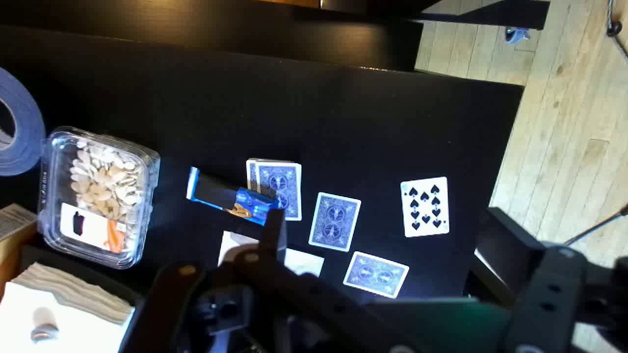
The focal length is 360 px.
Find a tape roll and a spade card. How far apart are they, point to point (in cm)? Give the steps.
Tape roll: at (20, 147), depth ≈ 49.1 cm
Spade card: at (424, 192), depth ≈ 51.6 cm
Difference across the image ≈ 56.0 cm
Depth difference = 51.6 - 49.1 = 2.5 cm
Straight-line distance = √(difference across the image² + depth difference²) = √(56.0² + 2.5²) = 56.1 cm
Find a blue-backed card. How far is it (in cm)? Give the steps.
Location: (336, 210)
Opposite edges: (313, 217), (355, 226)
Size in the image = √((355 - 313)² + (226 - 217)²) = 43 px
True size ≈ 6.4 cm
Depth = focal length · true size / size in the image = 360 · 6.4 / 43 = 53.6 cm
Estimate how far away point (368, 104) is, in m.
0.483
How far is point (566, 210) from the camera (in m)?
1.246
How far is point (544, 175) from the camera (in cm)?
121.4
